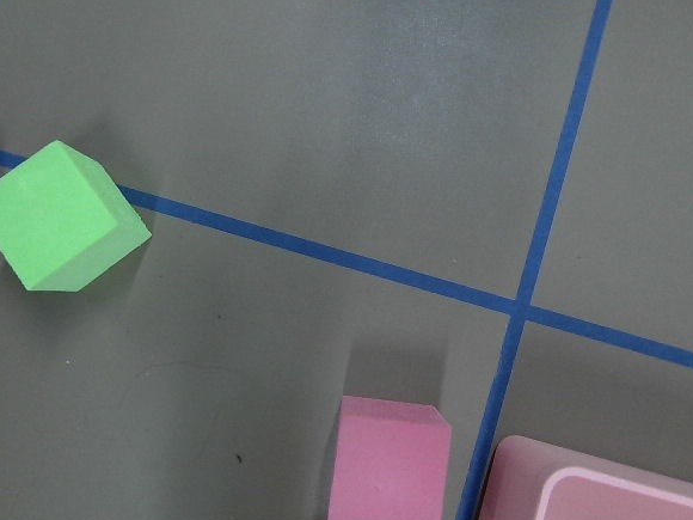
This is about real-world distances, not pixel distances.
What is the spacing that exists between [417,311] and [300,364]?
0.08 meters

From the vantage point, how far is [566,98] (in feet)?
1.21

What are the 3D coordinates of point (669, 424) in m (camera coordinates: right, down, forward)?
(0.208, 0.106, 0.356)

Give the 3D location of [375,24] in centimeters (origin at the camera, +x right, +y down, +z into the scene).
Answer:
(2.0, -15.9, 37.1)

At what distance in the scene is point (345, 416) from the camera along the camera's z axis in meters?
0.30

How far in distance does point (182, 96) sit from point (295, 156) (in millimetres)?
86

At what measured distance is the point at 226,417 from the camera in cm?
35.5

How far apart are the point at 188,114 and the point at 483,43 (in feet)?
0.67

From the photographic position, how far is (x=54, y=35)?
0.37m

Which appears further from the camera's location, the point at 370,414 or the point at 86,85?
the point at 86,85

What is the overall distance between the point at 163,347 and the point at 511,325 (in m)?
0.23

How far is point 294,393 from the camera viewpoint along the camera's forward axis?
14.00 inches

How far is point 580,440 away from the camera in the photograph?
0.35 m

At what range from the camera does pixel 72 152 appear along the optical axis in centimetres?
31.3

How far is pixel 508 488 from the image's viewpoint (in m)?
0.31

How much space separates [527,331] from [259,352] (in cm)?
17.4

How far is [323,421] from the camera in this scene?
0.35 meters

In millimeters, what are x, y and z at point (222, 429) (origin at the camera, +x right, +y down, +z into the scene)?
(-79, 109, 354)

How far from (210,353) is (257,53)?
202 mm

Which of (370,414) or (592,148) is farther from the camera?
(592,148)
